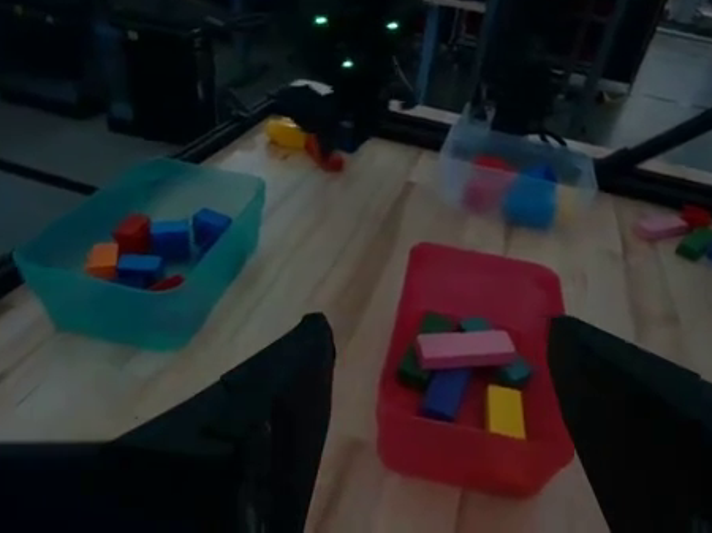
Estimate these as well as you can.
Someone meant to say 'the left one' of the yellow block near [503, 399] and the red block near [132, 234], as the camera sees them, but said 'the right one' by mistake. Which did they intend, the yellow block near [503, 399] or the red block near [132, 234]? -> the red block
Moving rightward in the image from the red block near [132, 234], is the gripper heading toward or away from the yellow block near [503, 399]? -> toward
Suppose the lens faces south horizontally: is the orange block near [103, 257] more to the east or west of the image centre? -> east
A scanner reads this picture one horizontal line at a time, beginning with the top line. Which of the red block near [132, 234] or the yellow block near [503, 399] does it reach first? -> the red block
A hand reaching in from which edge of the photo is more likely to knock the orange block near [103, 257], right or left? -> left
